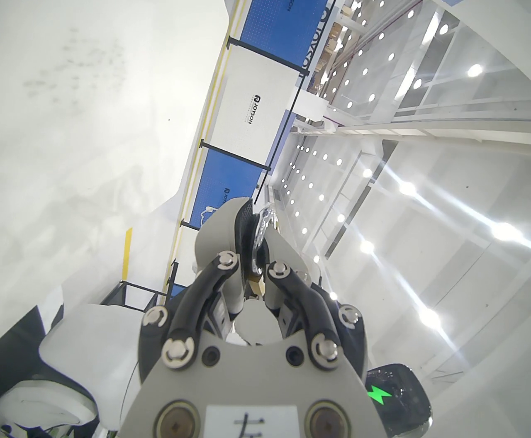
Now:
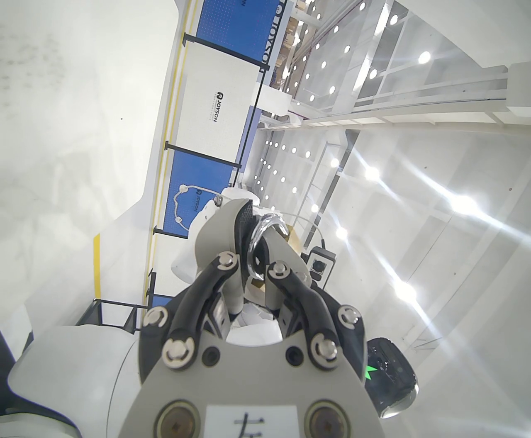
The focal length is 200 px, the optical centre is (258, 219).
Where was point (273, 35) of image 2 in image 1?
[315, 40]
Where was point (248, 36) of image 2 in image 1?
[290, 41]
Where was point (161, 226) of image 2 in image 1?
[188, 220]
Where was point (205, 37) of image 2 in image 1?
[248, 41]
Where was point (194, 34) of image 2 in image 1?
[238, 37]
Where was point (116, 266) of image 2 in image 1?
[144, 253]
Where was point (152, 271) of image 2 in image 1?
[174, 261]
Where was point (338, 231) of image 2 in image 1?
[363, 245]
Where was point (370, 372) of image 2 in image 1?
[383, 397]
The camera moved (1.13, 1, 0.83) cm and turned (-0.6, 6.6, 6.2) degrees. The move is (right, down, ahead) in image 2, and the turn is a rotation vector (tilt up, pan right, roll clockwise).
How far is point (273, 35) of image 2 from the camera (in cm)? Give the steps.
Match in image 1: (315, 40)
Lens distortion: too large to triangulate
Estimated depth ≈ 257.9 cm
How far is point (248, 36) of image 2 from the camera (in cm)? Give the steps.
Match in image 1: (290, 41)
Lens distortion: too large to triangulate
Estimated depth ≈ 256.2 cm
